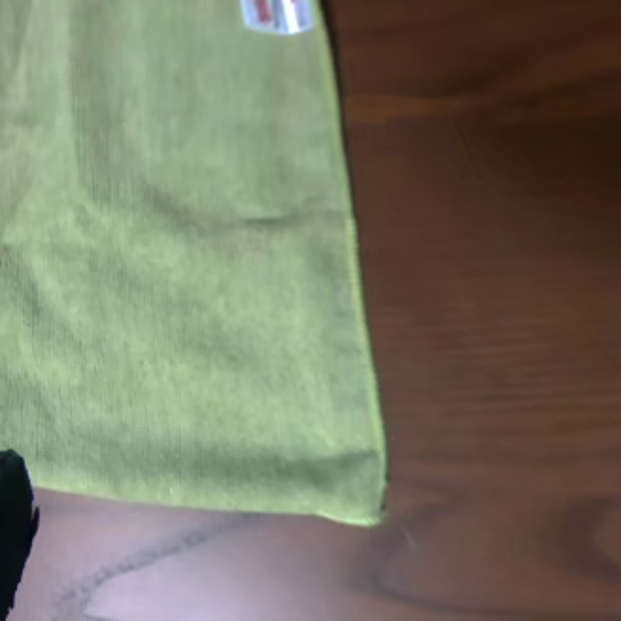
1. Along the approach direction, how far must the gripper still advance to reach the cloth @ (50, 272)? Answer in cm.
About 20.4 cm.
2. Along the approach direction, how far must the gripper still advance to reach the small white tag @ (276, 10)? Answer in cm.
About 26.5 cm.
3. Looking through the wrist camera, do I go up or down to face the small white tag @ (276, 10) head-on?
Up.
4. In which lateral direction, left or right, does the small white tag @ (276, 10) sit relative to the gripper?
Left.
5. How far does the cloth @ (50, 272) sit to either side of the jaws? Answer in cm.
13.5 cm to the left.
